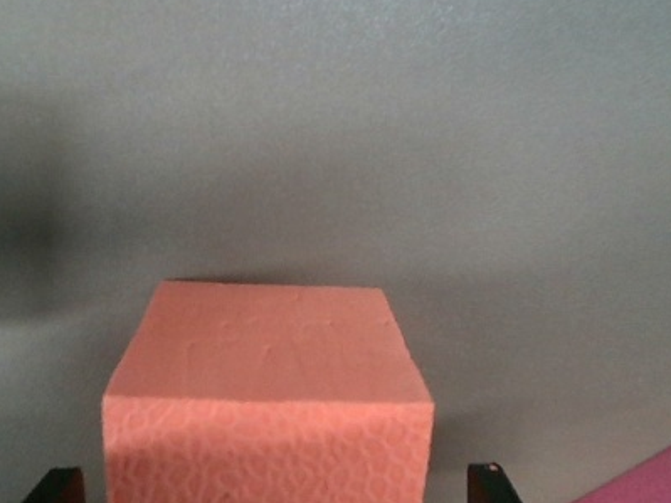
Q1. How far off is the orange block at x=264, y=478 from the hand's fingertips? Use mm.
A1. That's about 50 millimeters.

